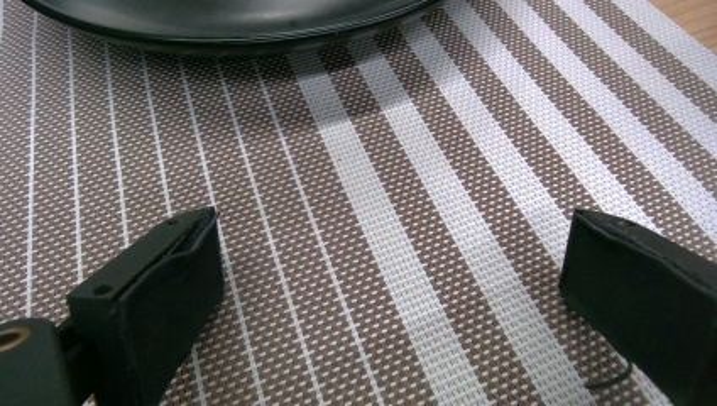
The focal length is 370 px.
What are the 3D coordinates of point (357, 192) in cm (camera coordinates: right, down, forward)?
(0.0, -0.3, 11.1)

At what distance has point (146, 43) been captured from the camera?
105 mm

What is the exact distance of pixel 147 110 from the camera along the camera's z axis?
0.413 ft

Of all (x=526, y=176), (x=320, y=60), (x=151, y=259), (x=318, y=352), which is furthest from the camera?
(x=320, y=60)

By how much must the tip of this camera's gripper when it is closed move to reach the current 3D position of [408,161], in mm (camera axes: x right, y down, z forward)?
(6, -20, 2)

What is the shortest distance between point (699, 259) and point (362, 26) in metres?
0.09

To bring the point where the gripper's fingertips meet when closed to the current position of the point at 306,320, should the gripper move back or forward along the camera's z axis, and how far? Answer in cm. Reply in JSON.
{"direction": "back", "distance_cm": 2.0}

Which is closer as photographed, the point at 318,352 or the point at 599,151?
the point at 318,352

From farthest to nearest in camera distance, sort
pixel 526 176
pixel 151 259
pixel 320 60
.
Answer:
pixel 320 60 > pixel 526 176 > pixel 151 259

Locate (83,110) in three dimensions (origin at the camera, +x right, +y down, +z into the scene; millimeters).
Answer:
(-95, -32, 126)

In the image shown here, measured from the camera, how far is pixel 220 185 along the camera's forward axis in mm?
112

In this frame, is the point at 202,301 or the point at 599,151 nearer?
the point at 202,301

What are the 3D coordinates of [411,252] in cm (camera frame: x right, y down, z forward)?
(1.5, 1.4, 10.2)

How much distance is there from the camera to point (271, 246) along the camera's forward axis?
10.3cm

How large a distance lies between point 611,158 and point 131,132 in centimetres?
15.7

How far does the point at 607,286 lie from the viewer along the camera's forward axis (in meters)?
0.07

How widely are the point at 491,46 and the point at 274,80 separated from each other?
8.3cm

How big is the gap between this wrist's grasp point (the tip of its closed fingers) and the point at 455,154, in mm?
32

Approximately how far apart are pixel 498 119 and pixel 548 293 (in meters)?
0.06

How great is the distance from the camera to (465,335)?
0.301ft

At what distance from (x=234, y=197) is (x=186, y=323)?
0.05 meters

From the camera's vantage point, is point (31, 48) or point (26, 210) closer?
point (26, 210)

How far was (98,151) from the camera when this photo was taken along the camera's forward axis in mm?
118

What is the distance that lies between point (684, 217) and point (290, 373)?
119 millimetres

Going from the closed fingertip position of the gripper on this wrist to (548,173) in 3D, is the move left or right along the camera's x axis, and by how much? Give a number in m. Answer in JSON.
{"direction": "right", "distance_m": 0.050}

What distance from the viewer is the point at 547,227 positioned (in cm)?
10.5

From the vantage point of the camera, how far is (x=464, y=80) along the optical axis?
132mm
